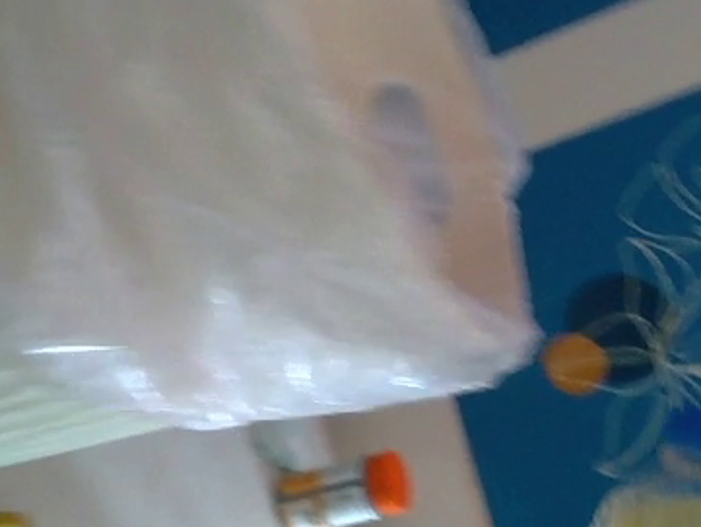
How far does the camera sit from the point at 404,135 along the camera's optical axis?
38.5 cm

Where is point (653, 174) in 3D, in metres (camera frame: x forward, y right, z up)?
(0.764, 0.306, 0.090)

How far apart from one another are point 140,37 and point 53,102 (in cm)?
2.4

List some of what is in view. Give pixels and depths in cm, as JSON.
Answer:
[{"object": "small orange-capped container", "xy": [340, 494], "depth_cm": 63.5}]

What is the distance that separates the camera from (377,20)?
389 mm

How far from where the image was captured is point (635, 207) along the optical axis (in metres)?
0.77

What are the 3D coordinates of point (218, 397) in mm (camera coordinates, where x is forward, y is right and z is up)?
(216, -37, -38)

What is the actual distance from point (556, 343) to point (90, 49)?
0.69 meters

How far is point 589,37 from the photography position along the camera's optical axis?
0.80 metres

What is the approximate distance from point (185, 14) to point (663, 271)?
27.47 inches

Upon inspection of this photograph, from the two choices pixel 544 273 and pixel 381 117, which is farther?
pixel 544 273

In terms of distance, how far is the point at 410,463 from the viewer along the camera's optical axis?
0.82 meters

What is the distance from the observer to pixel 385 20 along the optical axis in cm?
38.8

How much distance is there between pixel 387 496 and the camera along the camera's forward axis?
2.048 feet

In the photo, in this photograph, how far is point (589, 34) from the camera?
80.1 cm

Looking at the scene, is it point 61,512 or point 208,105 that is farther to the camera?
point 61,512

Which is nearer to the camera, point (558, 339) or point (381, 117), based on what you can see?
point (381, 117)

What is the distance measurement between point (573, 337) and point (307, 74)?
67.5 centimetres
